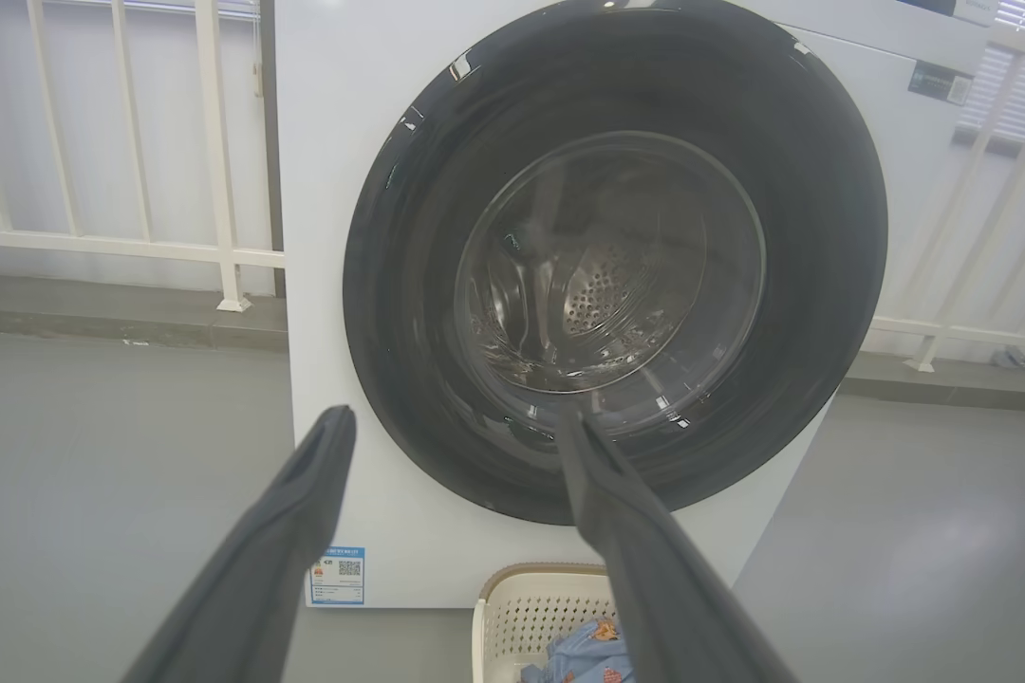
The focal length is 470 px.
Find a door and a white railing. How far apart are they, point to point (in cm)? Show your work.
Door: at (412, 312), depth ≈ 42.6 cm
White railing: at (52, 238), depth ≈ 124.2 cm
Gap across the image ≈ 112.6 cm
Depth gap = 124.2 - 42.6 = 81.6 cm
Straight-line distance = √(gap across the image² + depth gap²) = √(112.6² + 81.6²) = 139.1 cm
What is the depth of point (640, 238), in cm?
46.4
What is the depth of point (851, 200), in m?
0.385
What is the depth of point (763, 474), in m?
0.570
